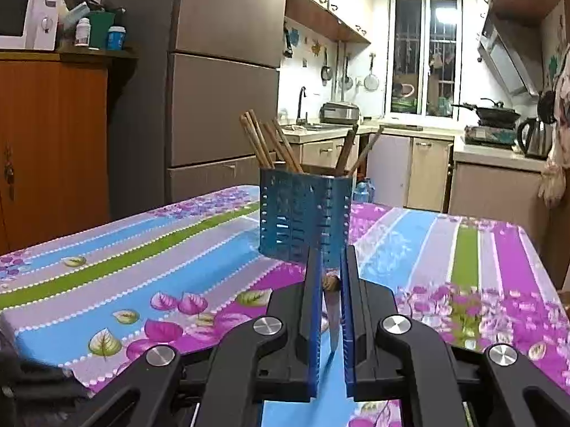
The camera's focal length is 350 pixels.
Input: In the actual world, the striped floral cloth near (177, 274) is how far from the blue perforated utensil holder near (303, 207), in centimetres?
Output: roughly 20.3 centimetres
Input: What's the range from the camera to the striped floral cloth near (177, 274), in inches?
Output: roughly 17.1 inches
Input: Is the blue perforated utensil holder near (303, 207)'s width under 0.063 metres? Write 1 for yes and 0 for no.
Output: 0
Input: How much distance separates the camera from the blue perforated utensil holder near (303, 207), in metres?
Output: roughly 0.491 metres
